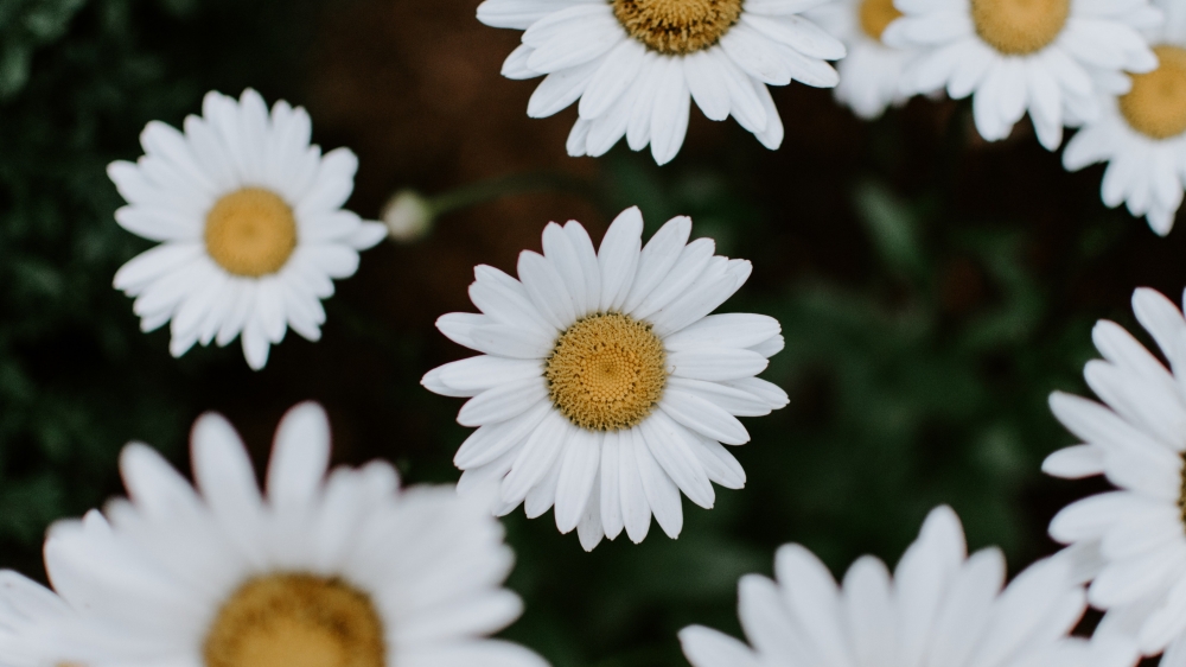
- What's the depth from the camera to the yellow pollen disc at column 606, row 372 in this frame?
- 0.237 m
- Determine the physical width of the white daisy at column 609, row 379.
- 0.055 m
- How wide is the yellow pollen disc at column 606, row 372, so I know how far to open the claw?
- 0.020 m
